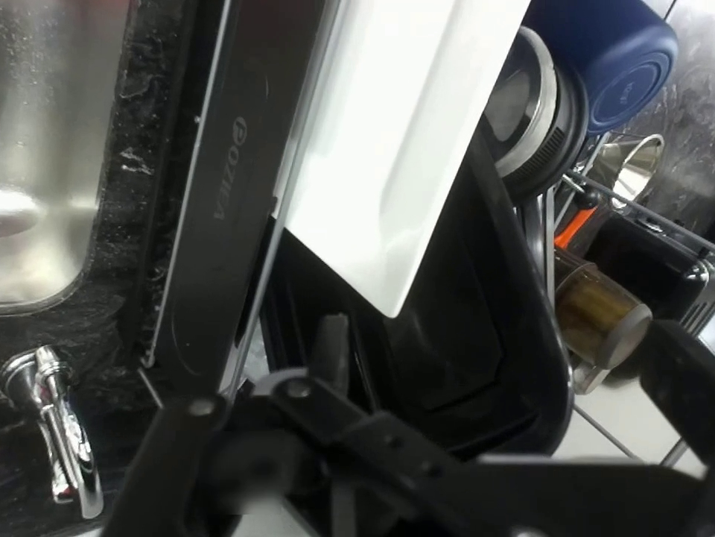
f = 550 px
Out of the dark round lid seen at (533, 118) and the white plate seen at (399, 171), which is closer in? The white plate
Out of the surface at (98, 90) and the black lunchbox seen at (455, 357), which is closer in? The black lunchbox seen at (455, 357)
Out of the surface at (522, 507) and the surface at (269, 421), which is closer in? The surface at (522, 507)
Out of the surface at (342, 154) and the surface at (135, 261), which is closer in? The surface at (342, 154)
